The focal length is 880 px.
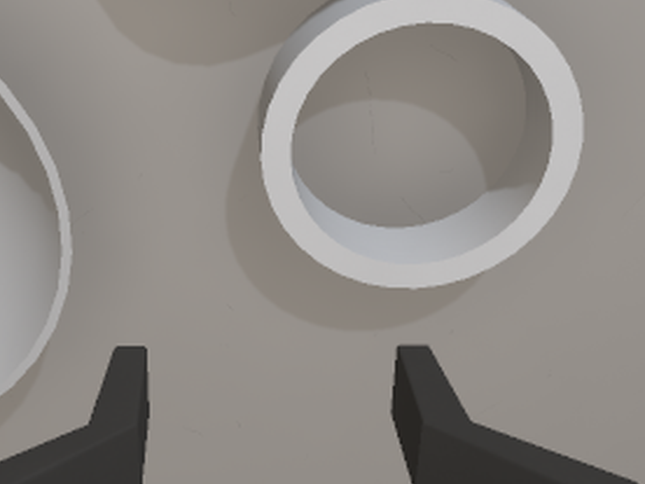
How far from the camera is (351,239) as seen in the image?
0.28m

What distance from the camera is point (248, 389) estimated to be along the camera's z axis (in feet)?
1.06

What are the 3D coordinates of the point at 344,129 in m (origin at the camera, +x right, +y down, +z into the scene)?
(0.007, -0.036, 0.278)

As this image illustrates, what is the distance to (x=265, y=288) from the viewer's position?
30.4cm

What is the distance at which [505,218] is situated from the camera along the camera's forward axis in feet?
0.91

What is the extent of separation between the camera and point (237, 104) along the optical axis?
0.27 meters

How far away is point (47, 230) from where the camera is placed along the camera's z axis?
259 millimetres

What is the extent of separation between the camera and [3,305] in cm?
27.9

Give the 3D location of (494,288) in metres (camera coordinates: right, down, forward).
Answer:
(0.058, 0.016, 0.313)

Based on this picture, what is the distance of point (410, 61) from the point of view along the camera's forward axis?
27.0cm

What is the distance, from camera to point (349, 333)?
0.32 m
